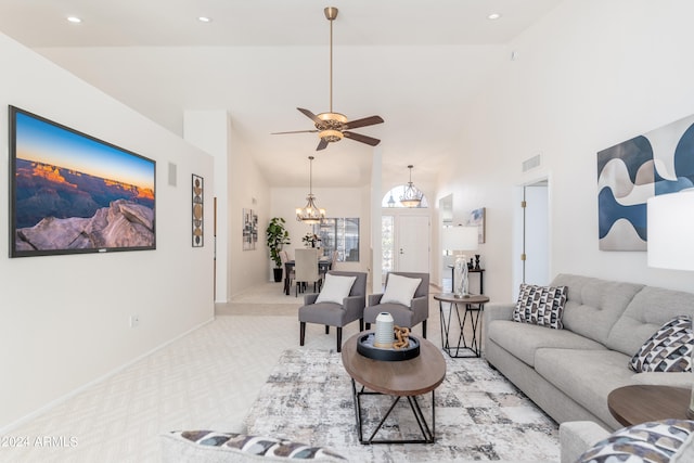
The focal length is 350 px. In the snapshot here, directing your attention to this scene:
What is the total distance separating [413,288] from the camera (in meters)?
4.16

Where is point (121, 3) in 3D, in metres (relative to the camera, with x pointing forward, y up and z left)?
(4.32, 2.79, 2.75)

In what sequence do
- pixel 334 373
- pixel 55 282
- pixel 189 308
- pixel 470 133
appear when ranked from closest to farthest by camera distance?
pixel 55 282
pixel 334 373
pixel 189 308
pixel 470 133

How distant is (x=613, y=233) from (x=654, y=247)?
2.09m

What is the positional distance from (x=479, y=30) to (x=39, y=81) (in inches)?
193

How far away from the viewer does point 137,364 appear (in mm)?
3346

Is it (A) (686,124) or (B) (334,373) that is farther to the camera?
(B) (334,373)

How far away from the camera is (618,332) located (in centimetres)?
240

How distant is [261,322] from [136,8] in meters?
4.39

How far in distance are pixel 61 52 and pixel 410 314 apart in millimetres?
6641

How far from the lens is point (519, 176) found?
477 cm

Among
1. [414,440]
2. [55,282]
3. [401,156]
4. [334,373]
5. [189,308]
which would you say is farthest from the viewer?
[401,156]

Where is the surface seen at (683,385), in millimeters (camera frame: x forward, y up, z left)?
(1555, -678, -1484)

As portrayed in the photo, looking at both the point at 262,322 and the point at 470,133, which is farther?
the point at 470,133

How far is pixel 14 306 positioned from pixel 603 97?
4862 millimetres

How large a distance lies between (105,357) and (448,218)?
26.9 ft

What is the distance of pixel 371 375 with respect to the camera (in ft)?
6.88

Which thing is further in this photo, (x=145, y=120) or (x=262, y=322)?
(x=262, y=322)

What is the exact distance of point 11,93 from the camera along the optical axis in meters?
2.26

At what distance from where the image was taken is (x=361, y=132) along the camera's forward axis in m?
7.20

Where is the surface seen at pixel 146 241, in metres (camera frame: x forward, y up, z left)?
(3.64, -0.10, 2.06)

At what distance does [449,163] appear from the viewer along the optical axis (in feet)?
27.6

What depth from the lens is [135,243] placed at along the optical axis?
11.3ft
